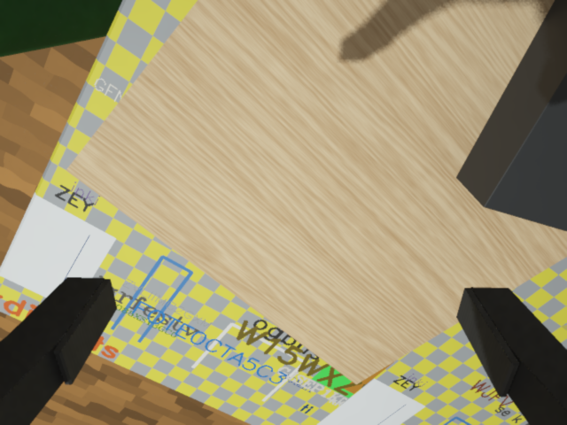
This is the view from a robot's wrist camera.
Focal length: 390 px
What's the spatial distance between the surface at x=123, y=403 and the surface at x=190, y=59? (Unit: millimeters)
Approximately 1899 mm.
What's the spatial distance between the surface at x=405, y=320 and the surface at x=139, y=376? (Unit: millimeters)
Approximately 1640 mm.
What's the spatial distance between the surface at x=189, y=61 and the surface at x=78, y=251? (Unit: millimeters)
Approximately 154 mm.
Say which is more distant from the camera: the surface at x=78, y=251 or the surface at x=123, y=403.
The surface at x=123, y=403.
